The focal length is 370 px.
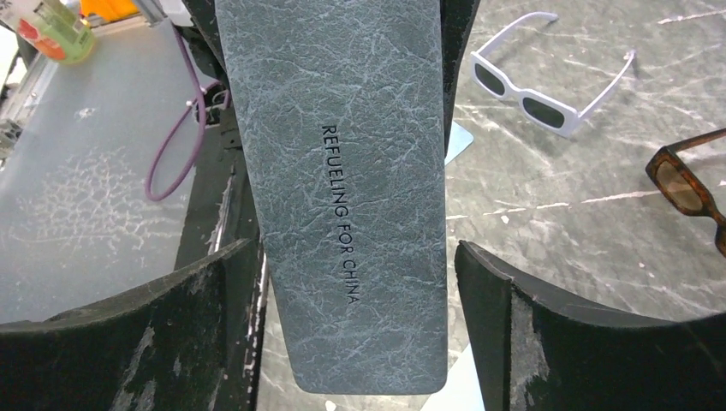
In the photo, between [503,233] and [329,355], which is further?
[503,233]

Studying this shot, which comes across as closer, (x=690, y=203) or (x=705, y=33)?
(x=690, y=203)

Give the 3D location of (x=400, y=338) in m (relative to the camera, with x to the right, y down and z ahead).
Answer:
(0.012, 0.052, 0.143)

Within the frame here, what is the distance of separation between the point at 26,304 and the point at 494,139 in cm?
61.0

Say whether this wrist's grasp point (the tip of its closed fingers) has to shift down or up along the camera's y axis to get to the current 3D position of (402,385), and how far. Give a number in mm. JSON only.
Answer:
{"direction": "down", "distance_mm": 56}

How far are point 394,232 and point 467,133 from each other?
1.105ft

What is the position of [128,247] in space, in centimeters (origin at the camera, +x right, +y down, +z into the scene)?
(-30.7, 5.5, 46.9)

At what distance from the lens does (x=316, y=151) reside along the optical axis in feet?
0.394

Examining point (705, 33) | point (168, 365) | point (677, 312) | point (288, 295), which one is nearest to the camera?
point (168, 365)

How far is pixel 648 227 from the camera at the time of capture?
0.342 metres

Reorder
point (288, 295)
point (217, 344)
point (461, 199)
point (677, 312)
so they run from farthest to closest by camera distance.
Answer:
point (461, 199) > point (677, 312) > point (288, 295) > point (217, 344)

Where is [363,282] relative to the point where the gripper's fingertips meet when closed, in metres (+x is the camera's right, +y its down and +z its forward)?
(0.003, 0.010, -0.013)

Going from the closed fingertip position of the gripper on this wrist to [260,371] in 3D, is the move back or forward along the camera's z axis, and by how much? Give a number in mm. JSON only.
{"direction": "forward", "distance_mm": 212}

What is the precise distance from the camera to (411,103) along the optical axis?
0.369ft

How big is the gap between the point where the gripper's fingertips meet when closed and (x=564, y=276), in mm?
268

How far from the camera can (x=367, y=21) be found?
105 mm

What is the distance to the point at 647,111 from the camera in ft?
1.299

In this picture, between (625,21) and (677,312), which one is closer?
(677,312)

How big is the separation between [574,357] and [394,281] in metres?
0.076

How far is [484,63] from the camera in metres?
0.427

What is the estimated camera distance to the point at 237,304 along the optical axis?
0.422ft

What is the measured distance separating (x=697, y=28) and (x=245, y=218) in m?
0.578

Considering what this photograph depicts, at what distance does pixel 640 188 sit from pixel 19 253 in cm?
77.1

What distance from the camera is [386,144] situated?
11.8cm

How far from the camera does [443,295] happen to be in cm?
13.6

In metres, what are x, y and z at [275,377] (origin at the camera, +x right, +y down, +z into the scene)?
(-0.091, 0.167, 0.355)

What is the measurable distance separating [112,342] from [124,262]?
0.472m
